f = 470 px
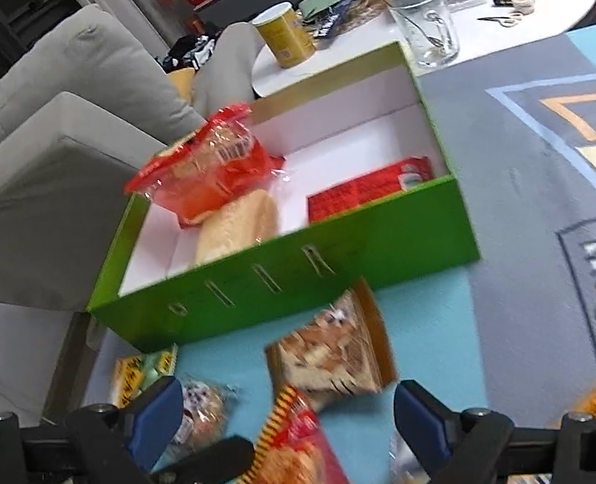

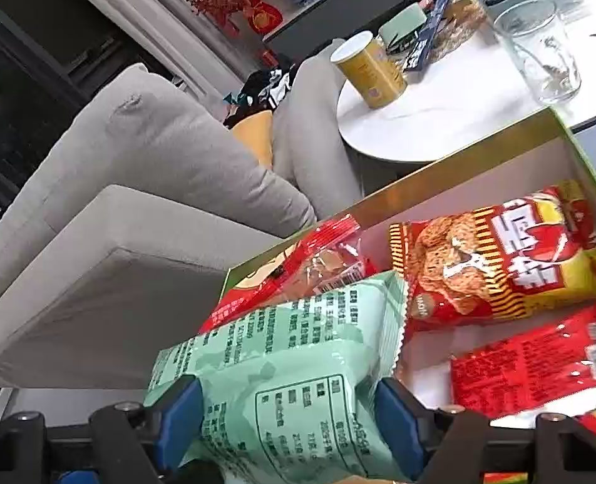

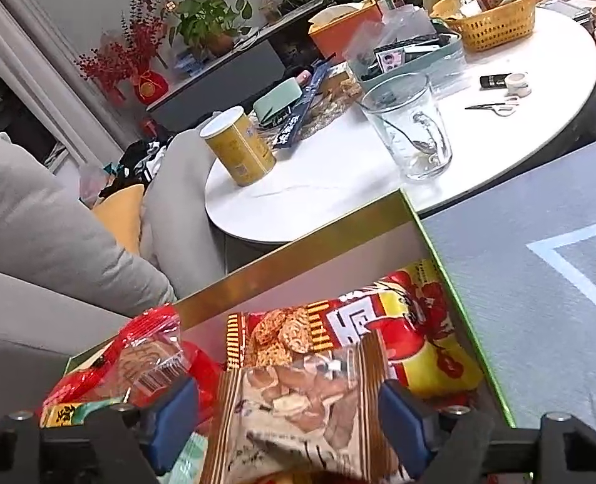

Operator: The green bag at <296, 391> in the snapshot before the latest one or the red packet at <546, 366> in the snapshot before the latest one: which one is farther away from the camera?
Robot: the red packet
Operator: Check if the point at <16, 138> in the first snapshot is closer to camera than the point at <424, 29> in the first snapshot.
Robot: yes
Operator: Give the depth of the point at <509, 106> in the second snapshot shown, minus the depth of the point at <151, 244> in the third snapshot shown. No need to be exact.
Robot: -7 inches
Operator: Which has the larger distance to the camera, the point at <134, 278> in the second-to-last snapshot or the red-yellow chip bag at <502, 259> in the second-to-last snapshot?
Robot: the point at <134, 278> in the second-to-last snapshot
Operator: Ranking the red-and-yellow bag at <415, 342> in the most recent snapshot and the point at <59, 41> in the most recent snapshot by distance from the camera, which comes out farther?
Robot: the point at <59, 41> in the most recent snapshot
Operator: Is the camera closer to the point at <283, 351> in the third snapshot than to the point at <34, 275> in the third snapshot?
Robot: yes
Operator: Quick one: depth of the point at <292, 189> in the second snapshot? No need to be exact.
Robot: 25 inches
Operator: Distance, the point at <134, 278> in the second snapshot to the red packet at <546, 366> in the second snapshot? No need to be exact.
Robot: 14 inches
